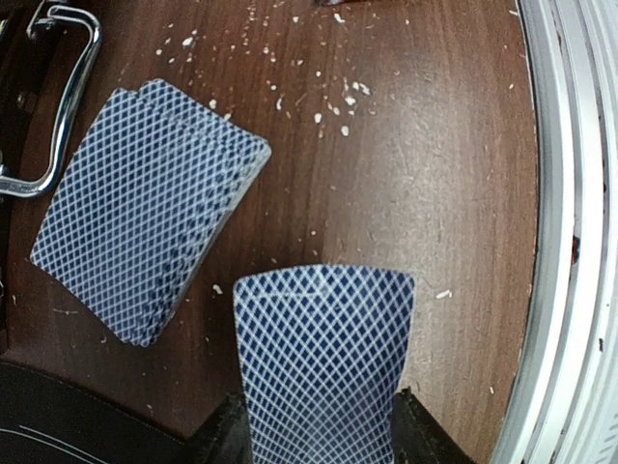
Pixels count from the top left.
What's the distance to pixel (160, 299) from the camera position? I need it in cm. Estimated at 10.9 cm.
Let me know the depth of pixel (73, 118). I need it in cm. Roughly 12.4 cm from the viewpoint.
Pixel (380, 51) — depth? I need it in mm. Roughly 137 mm from the viewpoint.
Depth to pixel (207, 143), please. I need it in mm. Pixel (207, 143) sits about 112 mm away.
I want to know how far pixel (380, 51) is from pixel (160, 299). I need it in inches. It's about 5.7 in.
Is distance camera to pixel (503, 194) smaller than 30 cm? yes
